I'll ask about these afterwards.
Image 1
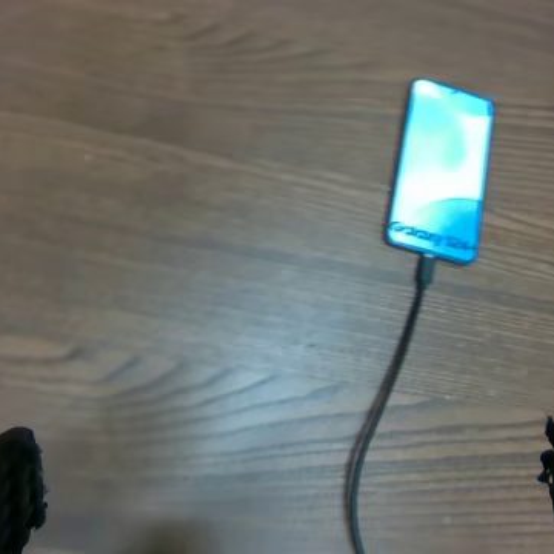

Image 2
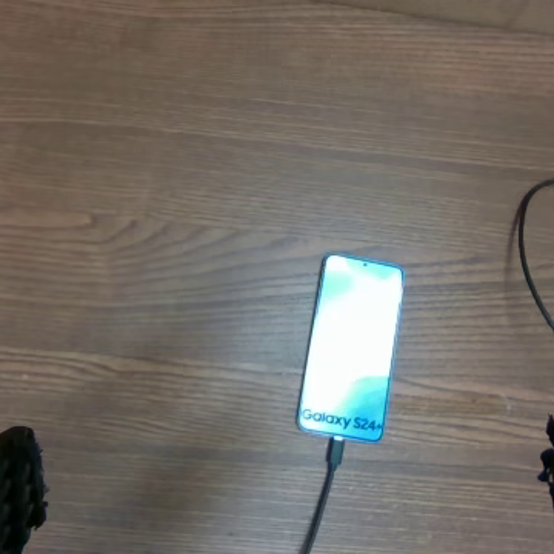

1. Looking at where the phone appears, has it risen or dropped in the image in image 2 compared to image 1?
Dropped.
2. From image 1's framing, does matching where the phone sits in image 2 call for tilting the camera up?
Yes.
